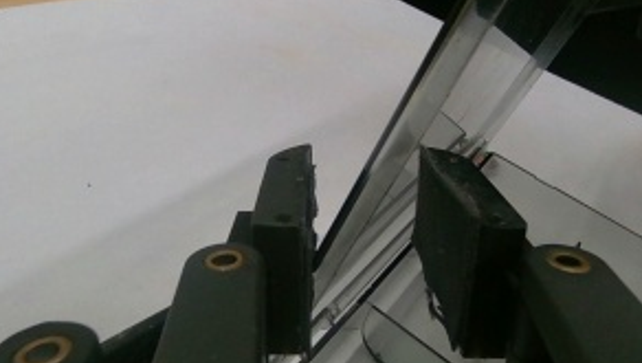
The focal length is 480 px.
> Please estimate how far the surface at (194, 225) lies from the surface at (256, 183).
around 4.6 cm
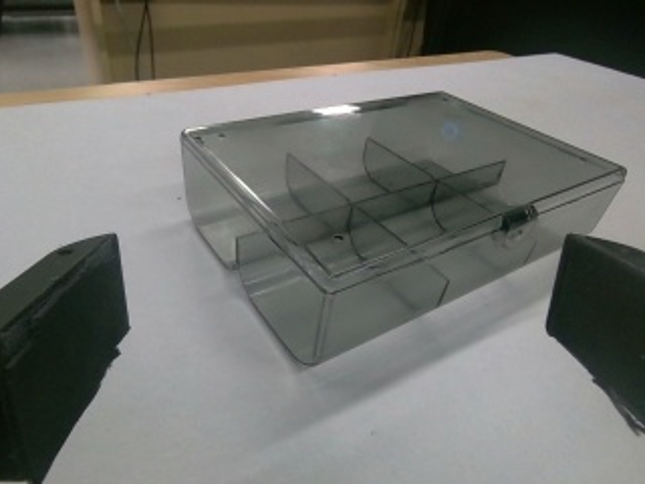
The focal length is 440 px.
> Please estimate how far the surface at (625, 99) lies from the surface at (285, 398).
around 62.0 cm
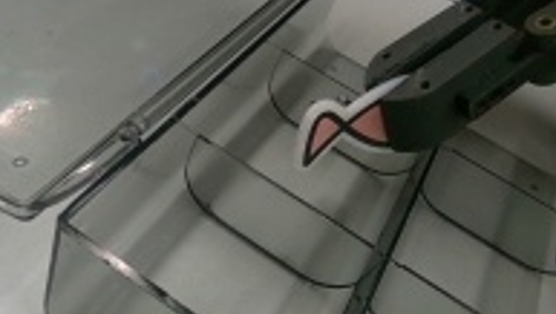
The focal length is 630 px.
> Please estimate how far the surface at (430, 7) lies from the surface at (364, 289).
around 12.6 cm
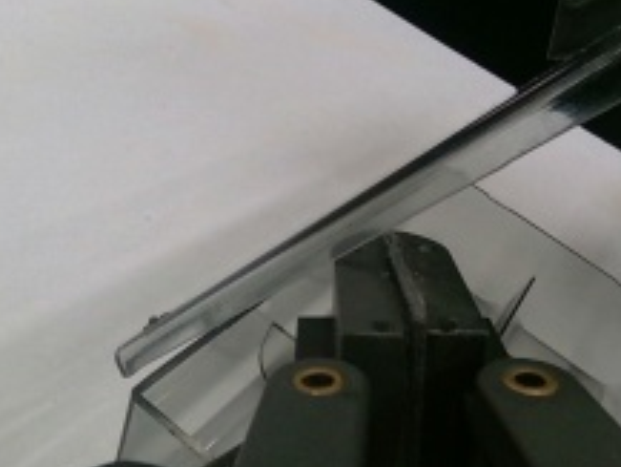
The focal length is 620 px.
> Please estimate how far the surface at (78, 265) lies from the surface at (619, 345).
around 20.9 cm
